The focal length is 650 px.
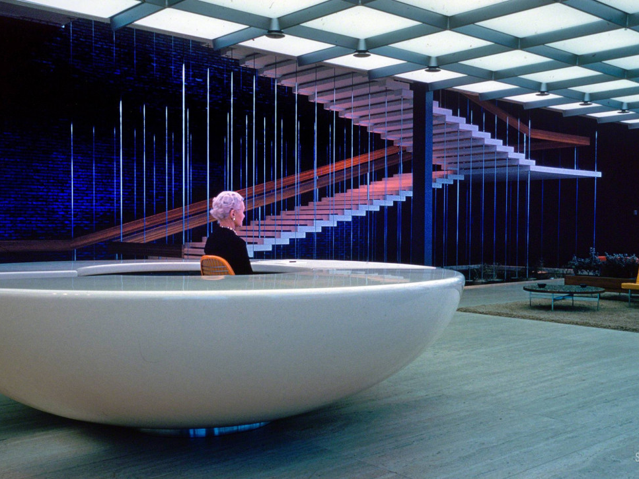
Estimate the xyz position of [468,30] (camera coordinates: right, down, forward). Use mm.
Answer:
(1803, -2539, 7857)

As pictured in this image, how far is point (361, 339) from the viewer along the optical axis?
266cm

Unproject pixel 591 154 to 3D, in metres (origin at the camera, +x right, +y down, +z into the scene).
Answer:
(6.65, -2.07, 15.81)

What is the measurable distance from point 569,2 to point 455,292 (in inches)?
197

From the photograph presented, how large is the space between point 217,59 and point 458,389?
8.43m

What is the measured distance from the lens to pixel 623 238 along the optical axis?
15.8 meters

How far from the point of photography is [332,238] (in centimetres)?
1265

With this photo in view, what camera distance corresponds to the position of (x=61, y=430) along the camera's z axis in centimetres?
317

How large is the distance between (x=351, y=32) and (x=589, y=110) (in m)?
7.07

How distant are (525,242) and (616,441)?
40.9ft

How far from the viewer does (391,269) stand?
3.59 metres

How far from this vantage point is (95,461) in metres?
2.74

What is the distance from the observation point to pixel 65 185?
9.93m

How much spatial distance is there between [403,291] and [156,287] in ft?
3.26

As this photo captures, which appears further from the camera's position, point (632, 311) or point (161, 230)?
point (161, 230)

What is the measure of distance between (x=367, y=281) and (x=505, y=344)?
11.1ft

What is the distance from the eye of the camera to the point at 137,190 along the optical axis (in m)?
10.6

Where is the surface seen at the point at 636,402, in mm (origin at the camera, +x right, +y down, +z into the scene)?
(1857, 958, 3786)

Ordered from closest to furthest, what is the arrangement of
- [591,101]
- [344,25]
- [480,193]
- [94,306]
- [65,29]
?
[94,306], [344,25], [65,29], [591,101], [480,193]

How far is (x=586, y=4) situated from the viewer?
6922mm

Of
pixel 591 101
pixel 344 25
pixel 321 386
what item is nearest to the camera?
pixel 321 386

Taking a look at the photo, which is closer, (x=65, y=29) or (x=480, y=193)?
(x=65, y=29)
